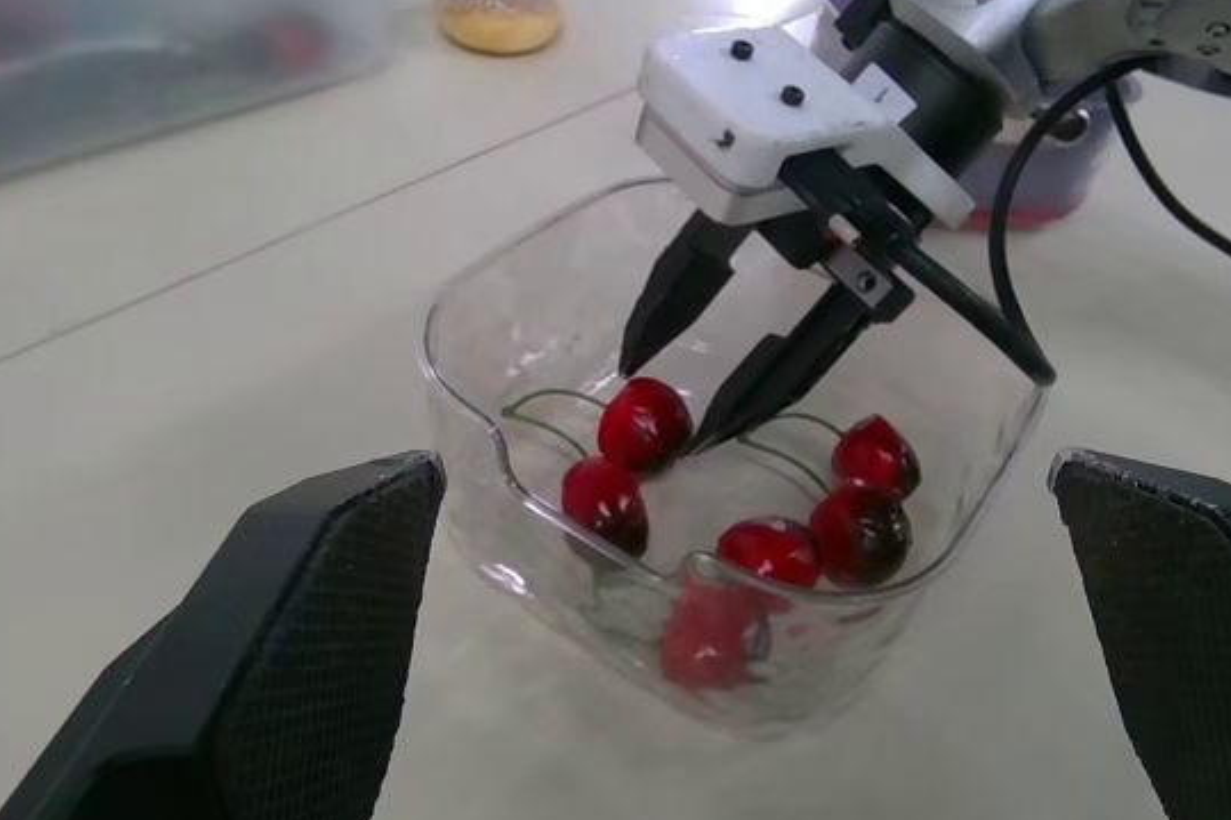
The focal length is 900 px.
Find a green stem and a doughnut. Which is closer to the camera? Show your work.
Green stem: at (745, 441), depth: about 30.1 cm
Doughnut: at (496, 7), depth: about 52.8 cm
Compare the depths: 30.1 < 52.8
Closer: green stem
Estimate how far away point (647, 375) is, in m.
0.34
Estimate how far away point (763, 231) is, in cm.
24.9
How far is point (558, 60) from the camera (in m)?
0.55
